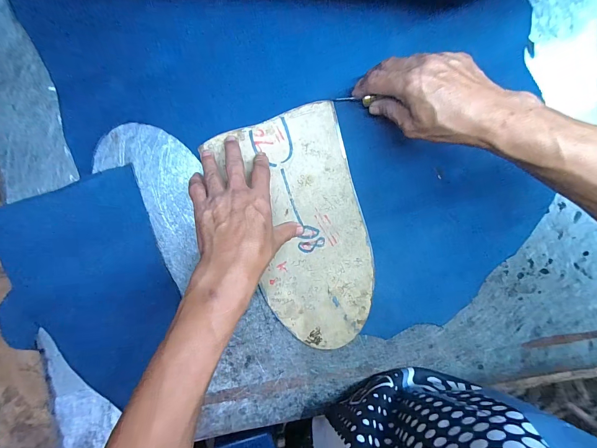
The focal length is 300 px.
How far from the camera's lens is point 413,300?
1.318ft

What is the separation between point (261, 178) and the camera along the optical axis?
315 mm

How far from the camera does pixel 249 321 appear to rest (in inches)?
15.14

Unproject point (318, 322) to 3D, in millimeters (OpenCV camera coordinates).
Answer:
(26, 129, 388)

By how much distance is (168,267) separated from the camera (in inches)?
14.36

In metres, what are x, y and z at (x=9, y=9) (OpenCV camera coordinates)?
(-0.306, -0.227, 0.314)

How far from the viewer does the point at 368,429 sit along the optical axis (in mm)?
284

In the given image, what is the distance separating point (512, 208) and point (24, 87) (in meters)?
0.599

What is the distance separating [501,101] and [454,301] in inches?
10.38

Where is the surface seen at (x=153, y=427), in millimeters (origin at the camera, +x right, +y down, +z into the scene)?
(-104, 145, 212)

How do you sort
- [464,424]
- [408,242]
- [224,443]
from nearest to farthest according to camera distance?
[464,424] < [408,242] < [224,443]

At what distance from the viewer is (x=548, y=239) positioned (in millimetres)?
406

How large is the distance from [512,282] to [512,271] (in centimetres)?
1.6

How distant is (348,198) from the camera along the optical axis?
375 millimetres

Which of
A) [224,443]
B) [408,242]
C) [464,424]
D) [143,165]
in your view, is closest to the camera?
[464,424]

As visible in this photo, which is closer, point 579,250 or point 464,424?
point 464,424

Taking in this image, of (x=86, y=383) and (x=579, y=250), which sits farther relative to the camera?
(x=579, y=250)

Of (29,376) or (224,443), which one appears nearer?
(29,376)

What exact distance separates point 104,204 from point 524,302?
0.560m

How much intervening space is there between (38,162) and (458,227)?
519 millimetres

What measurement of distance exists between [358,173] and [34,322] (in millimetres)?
429

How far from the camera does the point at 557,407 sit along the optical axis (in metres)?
1.354

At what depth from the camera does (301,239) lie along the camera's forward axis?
37.7 centimetres
